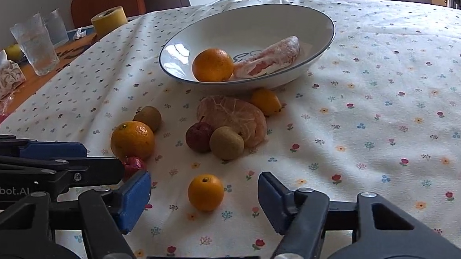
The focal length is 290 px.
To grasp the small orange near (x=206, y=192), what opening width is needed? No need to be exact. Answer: Best guess: 0.03 m.
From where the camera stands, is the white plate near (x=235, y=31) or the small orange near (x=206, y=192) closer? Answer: The small orange is closer to the camera.
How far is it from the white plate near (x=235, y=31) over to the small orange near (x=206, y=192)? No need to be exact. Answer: Approximately 0.27 m.
